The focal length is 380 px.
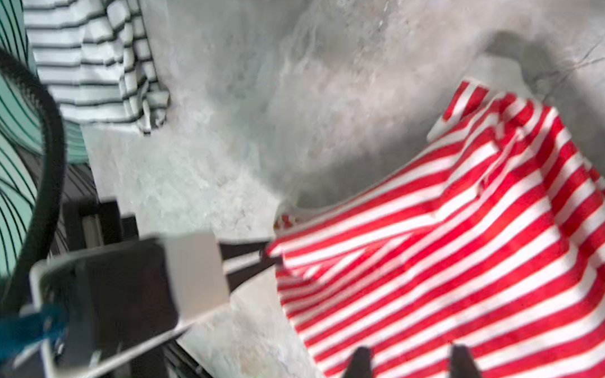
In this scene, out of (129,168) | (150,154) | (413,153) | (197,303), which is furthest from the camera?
(129,168)

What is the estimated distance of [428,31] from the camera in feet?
0.532

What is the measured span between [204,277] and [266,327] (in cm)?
23.4

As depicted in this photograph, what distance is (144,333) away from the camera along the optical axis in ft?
0.498

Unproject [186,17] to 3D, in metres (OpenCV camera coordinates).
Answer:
(-0.084, -0.123, 0.309)

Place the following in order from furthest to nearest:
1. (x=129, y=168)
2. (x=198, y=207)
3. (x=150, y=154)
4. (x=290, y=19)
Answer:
(x=129, y=168)
(x=150, y=154)
(x=198, y=207)
(x=290, y=19)

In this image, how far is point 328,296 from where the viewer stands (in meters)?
0.235

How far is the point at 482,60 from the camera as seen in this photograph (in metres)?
0.143

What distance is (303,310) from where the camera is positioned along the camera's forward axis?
250mm

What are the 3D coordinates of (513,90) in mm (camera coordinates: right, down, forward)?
(81, -35, 129)

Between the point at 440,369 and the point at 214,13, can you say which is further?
the point at 214,13

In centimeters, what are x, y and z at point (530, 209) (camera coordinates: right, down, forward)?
(8.1, 0.8, 12.2)

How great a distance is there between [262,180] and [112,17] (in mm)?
185

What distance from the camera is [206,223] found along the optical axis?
40.2 centimetres

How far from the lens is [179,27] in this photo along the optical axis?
320mm

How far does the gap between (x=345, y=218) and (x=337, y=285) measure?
62mm

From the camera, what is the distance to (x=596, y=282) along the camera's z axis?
0.372 ft

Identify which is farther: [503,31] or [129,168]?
[129,168]

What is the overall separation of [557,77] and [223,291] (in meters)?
0.157

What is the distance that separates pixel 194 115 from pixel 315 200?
0.147m

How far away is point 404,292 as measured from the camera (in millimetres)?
187

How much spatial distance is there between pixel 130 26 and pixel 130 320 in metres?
0.278

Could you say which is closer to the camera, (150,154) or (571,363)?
(571,363)
